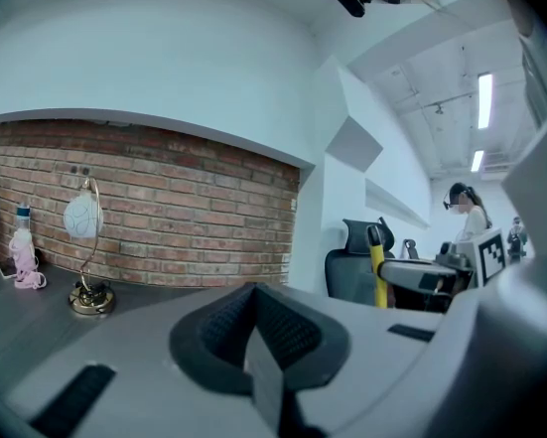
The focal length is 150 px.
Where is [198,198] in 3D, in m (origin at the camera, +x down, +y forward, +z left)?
(-0.089, 0.593, 0.325)

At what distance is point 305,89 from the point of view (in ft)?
2.391

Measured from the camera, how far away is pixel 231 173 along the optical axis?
667 mm

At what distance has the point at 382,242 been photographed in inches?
27.98

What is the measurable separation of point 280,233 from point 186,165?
58.1 cm

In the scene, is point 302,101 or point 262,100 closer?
point 262,100

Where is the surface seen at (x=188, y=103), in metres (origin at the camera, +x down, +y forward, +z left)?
(-0.441, 0.423, 0.317)

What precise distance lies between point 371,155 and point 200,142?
3.186 feet

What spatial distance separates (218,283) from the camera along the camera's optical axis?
650 millimetres

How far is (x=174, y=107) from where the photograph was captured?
39.8 centimetres

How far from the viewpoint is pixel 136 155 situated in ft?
1.451

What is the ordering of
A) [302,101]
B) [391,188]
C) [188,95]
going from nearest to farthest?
1. [188,95]
2. [302,101]
3. [391,188]

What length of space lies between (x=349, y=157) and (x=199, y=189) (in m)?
0.820

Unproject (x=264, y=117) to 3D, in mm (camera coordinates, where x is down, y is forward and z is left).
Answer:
(-458, 593, 32)

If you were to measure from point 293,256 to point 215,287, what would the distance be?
1.449 feet

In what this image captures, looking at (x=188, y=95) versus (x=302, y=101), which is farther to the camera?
(x=302, y=101)

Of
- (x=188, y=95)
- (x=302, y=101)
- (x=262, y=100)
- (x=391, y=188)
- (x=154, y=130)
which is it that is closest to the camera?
(x=188, y=95)

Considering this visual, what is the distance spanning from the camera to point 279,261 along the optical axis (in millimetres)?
821

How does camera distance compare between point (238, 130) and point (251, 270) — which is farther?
point (251, 270)

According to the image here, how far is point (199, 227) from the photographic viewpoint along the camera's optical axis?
1.968ft

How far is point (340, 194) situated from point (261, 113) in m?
0.560

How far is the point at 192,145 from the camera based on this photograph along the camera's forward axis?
22.19 inches

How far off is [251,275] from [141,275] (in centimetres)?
51.1
